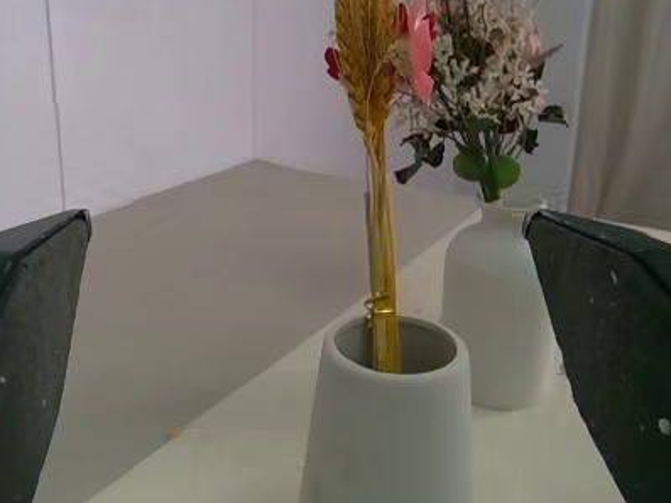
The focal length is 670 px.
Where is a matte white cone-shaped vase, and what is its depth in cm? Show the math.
Position in the image: (386, 475)
Edges: (306, 453), (470, 453)
Apparent span = 470 - 306 = 164 px
Real span ≈ 6.8 cm
Depth = focal length * real span / apparent span = 670 * 6.8 / 164 = 27.8 cm
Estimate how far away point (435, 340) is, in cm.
27.8
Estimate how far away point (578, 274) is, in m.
0.09
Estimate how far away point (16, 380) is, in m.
0.07
